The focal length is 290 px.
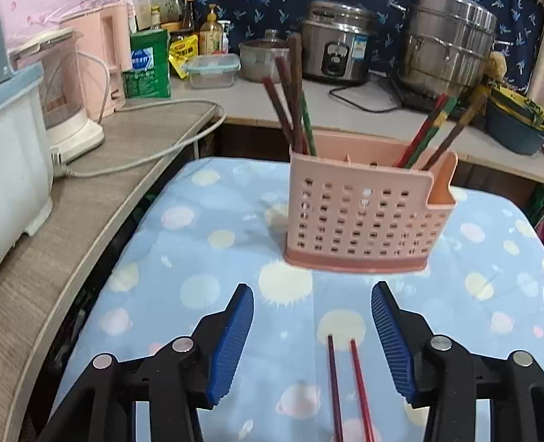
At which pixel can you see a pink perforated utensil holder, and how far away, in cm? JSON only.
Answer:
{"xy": [359, 218], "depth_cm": 27.9}

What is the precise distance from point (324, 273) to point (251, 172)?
0.231 metres

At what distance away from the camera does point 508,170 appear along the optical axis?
1.686 feet

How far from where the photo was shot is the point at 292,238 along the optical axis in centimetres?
32.0

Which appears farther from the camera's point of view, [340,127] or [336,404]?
[340,127]

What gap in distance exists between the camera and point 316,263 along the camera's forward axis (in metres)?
0.333

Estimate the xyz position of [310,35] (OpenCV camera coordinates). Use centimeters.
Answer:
(9.6, -53.6, 70.7)

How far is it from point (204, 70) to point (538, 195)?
110.1 cm

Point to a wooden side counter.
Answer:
[29, 265]

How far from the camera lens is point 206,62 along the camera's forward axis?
70.3 centimetres

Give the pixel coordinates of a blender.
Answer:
[62, 96]

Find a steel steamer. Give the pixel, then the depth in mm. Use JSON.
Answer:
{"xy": [446, 40], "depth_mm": 533}

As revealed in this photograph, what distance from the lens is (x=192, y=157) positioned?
60.0cm

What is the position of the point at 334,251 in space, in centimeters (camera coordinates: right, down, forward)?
(6.9, 3.4, 31.8)

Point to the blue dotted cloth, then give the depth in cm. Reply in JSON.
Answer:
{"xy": [198, 265], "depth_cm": 33.6}

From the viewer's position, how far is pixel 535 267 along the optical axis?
0.313 meters

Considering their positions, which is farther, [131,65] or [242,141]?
[242,141]

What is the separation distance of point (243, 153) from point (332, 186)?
20.31 inches

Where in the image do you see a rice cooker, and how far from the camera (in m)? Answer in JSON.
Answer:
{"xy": [338, 45], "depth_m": 0.687}

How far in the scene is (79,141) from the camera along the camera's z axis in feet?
1.285

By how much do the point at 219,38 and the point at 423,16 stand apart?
658 millimetres

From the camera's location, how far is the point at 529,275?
303 millimetres

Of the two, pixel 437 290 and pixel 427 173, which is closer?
pixel 427 173
